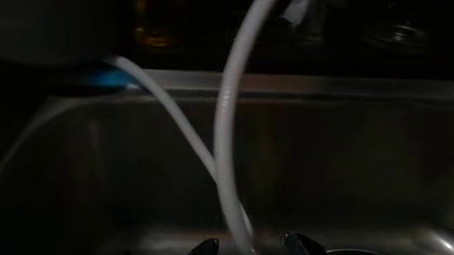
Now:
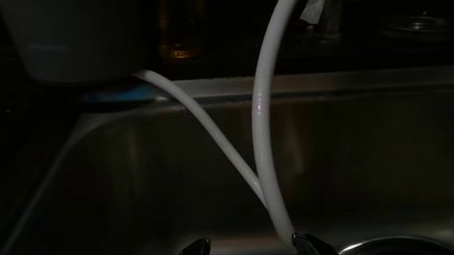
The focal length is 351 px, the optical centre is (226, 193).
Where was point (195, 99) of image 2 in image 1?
[167, 91]
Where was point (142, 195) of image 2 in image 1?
[106, 185]
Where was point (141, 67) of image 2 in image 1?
[113, 52]
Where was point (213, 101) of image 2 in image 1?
[185, 95]
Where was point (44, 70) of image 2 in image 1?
[5, 46]
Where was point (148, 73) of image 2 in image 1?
[119, 59]
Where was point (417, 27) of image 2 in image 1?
[398, 38]
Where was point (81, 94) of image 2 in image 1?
[45, 75]
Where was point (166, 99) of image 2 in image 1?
[137, 88]
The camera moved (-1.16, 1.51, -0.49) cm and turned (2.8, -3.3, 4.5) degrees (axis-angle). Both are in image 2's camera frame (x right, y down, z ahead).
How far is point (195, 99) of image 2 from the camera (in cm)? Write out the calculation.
Same point in image 1: (167, 91)
Lens distortion: small
Without the rotation = (167, 91) rotated by (-2.8, 3.3, -4.5) degrees = (181, 114)
Parallax in y = 114 - 99 = 15 px
Pixels from centre = 114 - 193 = -79 px
Depth = (focal length * move down - pixels from centre * move ahead) / parallax = (351 * 1.51 - (-79) * (-0.49)) / 15 = (530.01 - 38.71) / 15 = 491.3 / 15 = 32.8 cm
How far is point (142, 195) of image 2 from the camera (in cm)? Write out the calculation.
Same point in image 1: (106, 185)
Lens distortion: small
Without the rotation = (106, 185) rotated by (-2.8, 3.3, -4.5) degrees = (128, 211)
Parallax in y = 211 - 195 = 16 px
Pixels from centre = 211 - 193 = 18 px
Depth = (focal length * move down - pixels from centre * move ahead) / parallax = (351 * 1.51 - 18 * (-0.49)) / 16 = (530.01 - (-8.82)) / 16 = 538.83 / 16 = 33.7 cm
